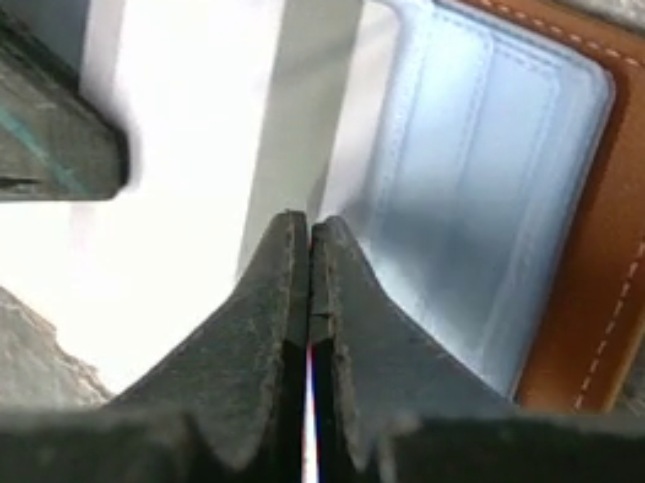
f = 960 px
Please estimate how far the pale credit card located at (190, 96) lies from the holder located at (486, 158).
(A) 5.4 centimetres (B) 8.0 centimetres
(A)
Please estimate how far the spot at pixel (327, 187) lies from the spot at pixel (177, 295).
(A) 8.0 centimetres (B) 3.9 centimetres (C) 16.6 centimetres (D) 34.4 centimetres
(B)
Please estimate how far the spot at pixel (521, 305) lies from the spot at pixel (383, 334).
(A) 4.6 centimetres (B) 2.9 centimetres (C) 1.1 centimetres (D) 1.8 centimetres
(A)
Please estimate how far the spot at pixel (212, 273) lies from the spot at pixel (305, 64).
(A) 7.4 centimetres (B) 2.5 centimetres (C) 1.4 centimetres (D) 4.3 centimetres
(D)
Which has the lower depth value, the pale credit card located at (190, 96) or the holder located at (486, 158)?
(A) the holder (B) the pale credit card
(A)
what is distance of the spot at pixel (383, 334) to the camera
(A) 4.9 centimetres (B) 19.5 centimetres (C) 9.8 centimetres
(C)
